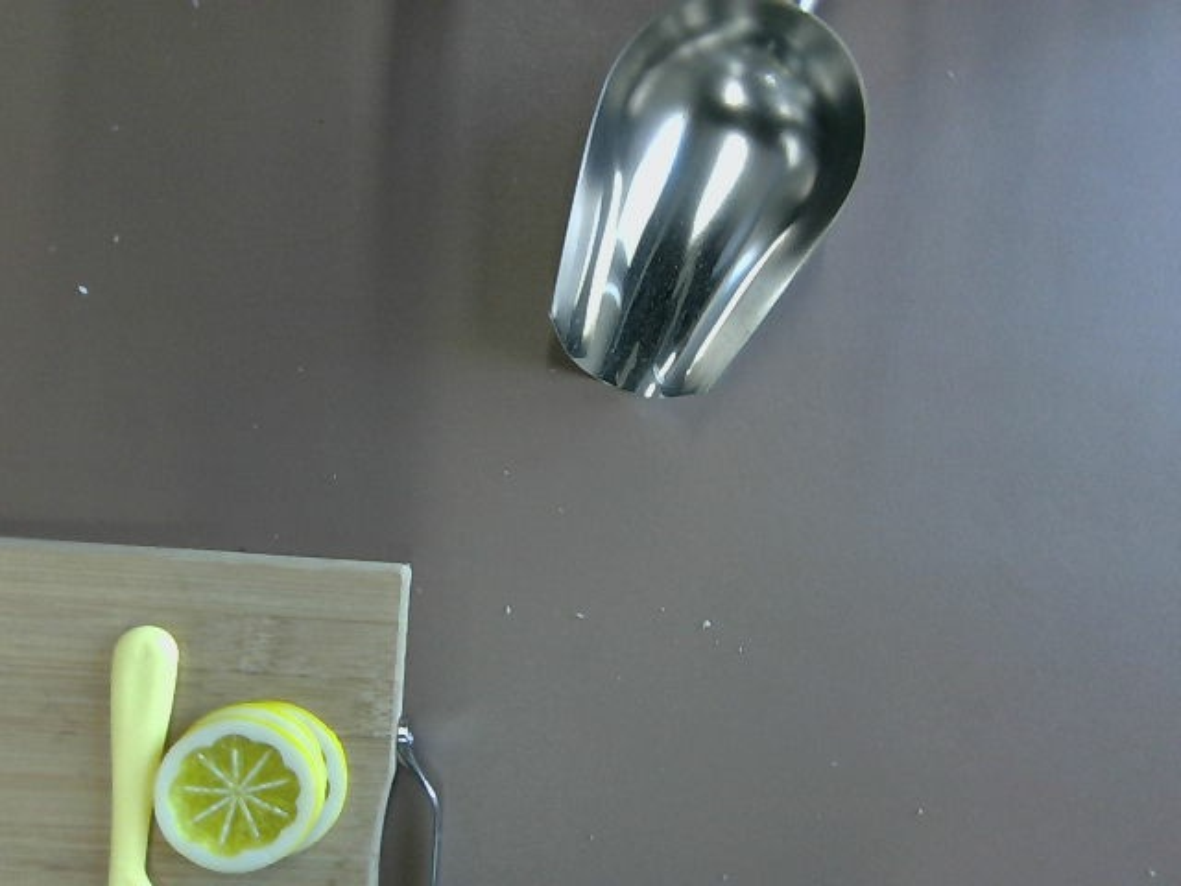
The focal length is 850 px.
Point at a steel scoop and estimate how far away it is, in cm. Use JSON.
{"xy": [713, 192], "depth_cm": 32.2}
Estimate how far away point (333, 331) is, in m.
0.34
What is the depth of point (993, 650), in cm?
35.6
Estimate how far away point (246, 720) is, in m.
0.31
